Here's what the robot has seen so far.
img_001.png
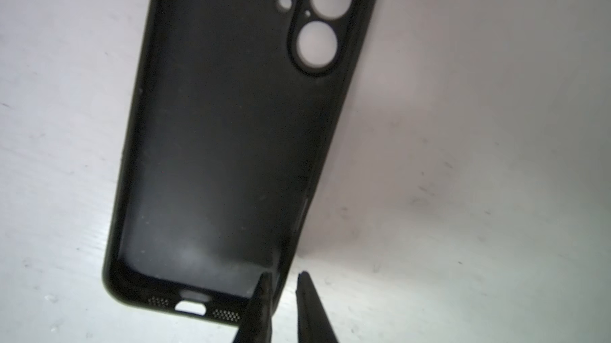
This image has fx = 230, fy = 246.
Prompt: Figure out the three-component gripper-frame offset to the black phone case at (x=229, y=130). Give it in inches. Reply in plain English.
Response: To bring the fingertips to the black phone case at (x=229, y=130), the gripper must move 0.9 inches left, 2.1 inches up and 1.0 inches forward.

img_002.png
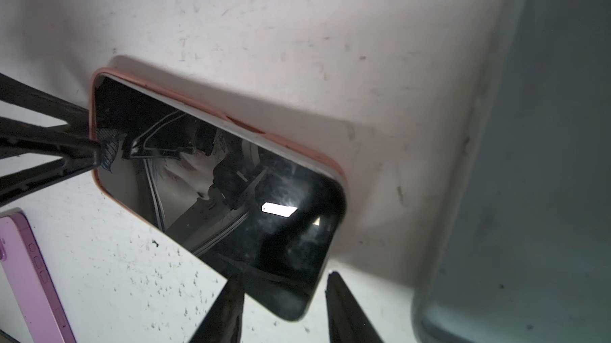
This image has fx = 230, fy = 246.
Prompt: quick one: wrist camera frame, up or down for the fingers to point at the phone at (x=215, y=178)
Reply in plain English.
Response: For the fingers to point right at the phone at (x=215, y=178), the wrist-cam view says move up.

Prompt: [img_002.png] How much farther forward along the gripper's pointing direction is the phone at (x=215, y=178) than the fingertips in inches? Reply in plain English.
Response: Projected onto the approach axis, the distance from the fingertips to the phone at (x=215, y=178) comes to 1.0 inches.

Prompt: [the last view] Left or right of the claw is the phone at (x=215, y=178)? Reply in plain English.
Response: The phone at (x=215, y=178) lies to the gripper's left.

